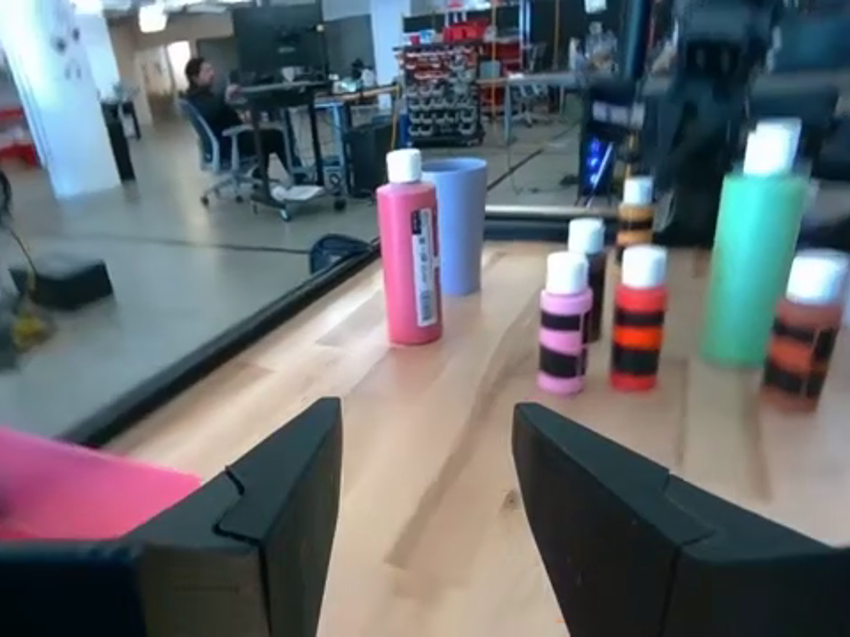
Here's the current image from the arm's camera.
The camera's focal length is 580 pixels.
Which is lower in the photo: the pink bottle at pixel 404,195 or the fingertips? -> the fingertips
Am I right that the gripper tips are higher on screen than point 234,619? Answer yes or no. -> yes
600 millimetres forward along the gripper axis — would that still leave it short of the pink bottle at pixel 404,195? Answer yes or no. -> no
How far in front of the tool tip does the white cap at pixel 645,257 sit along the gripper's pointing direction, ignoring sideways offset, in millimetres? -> 274 millimetres
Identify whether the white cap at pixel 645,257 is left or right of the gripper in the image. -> right
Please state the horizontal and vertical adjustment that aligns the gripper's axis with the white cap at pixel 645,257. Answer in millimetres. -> 166 millimetres right / 32 millimetres down
